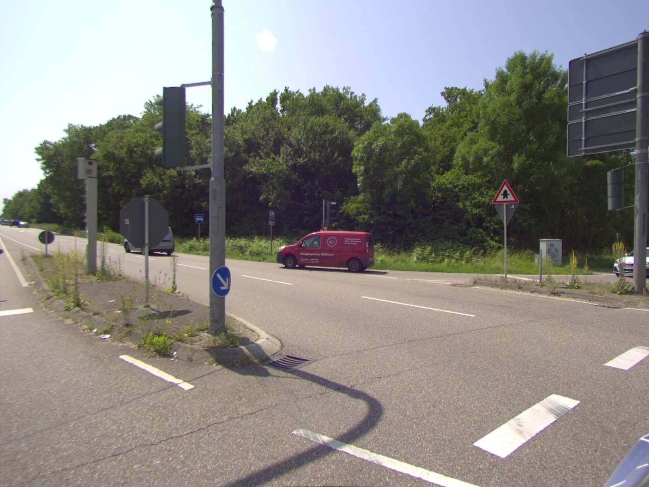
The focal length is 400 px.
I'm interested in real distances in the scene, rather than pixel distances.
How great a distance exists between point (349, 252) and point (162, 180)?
81.6 feet

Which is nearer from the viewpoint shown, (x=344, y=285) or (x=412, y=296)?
(x=412, y=296)

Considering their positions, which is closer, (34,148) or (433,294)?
(433,294)

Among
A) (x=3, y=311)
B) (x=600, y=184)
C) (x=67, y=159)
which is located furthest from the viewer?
(x=67, y=159)

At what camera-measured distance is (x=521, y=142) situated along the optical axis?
26.1 m

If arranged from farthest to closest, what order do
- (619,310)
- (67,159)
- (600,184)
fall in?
(67,159) → (600,184) → (619,310)

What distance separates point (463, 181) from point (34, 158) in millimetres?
62036

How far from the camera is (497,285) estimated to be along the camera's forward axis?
12.5 metres

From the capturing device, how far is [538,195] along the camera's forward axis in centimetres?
2955

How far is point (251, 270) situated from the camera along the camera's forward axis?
54.3 ft

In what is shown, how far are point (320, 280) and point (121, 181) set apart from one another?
35.4 meters

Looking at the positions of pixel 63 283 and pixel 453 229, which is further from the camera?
pixel 453 229

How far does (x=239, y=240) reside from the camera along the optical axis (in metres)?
26.2

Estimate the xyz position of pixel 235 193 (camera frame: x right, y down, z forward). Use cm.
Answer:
(-698, -379, 3172)

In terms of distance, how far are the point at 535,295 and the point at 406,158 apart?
16115mm

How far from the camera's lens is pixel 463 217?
85.7ft

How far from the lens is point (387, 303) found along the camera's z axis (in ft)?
29.1

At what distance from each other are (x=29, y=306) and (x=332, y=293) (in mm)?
6493

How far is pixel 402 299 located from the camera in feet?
31.5

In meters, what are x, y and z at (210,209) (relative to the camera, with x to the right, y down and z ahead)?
(-9.35, -2.68, 33.25)

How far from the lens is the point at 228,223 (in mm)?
35620

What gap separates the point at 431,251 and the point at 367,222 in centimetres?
542

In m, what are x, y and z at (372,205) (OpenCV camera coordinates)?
(3.27, -2.43, 27.08)
